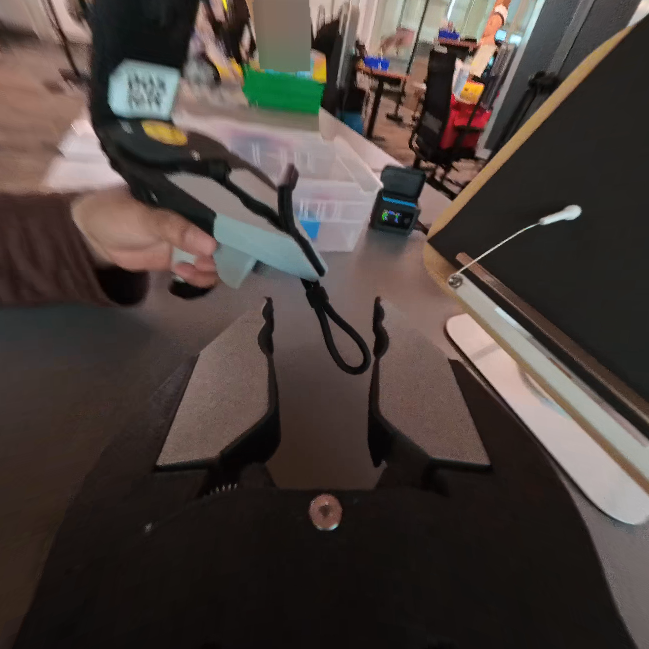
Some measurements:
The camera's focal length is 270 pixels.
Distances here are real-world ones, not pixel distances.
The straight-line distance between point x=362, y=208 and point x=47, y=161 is 2.922 m.
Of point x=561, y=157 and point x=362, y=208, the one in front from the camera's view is point x=561, y=157.
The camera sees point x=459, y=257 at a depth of 0.252 m.
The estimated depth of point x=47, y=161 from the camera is 2.044 m.
